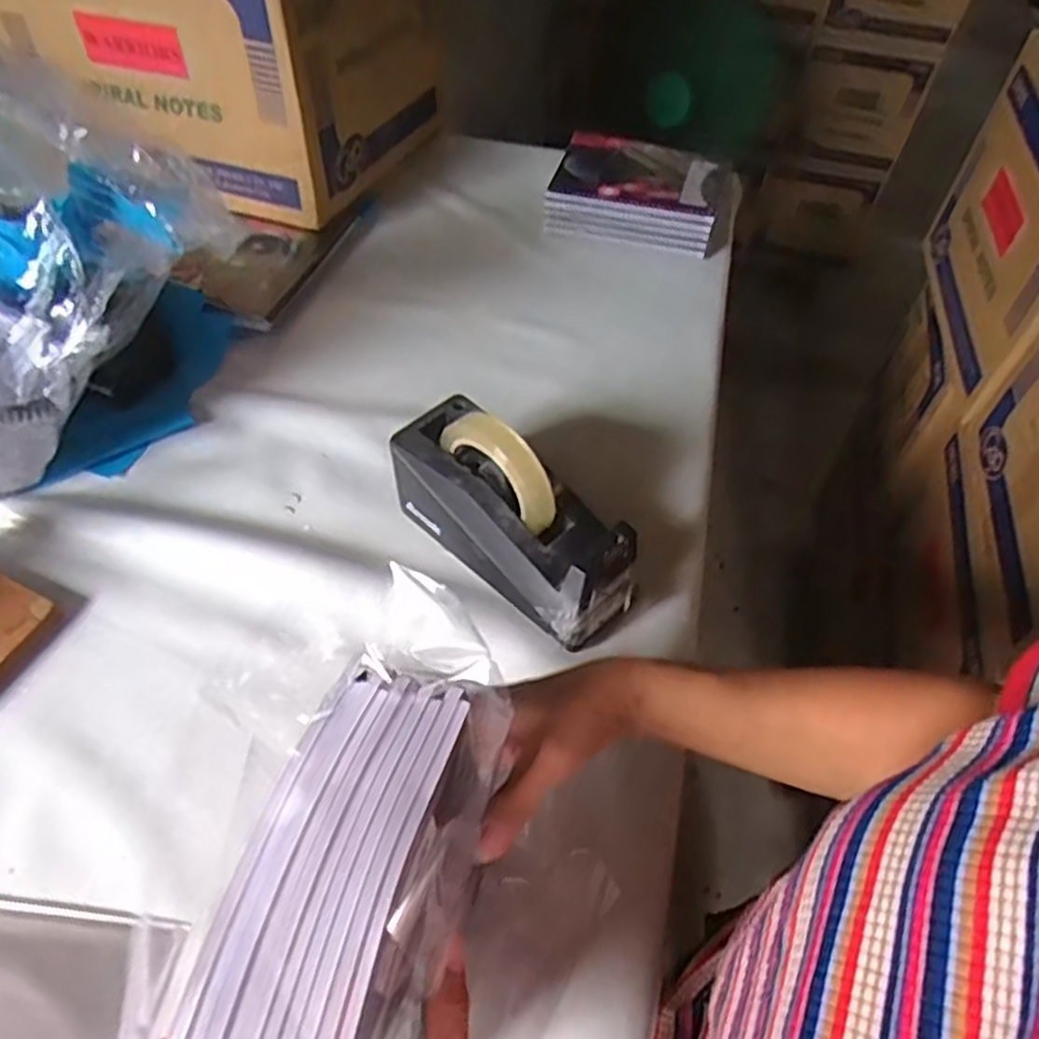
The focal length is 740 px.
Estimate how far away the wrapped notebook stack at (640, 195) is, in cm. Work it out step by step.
Edge pixels: (551, 178), (734, 211)
Real size ≈ 23.1 cm
Size in the image = √((734 − 551)² + (211 − 178)²) = 186 px
Distance from the camera = focal length × real size / size in the image = 740 × 23.1 / 186 = 91.9 cm
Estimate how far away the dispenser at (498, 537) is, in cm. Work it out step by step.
Edge pixels: (402, 427), (627, 611)
Real size ≈ 22.0 cm
Size in the image = √((627 − 402)² + (611 − 427)²) = 291 px
Distance from the camera = focal length × real size / size in the image = 740 × 22.0 / 291 = 55.9 cm
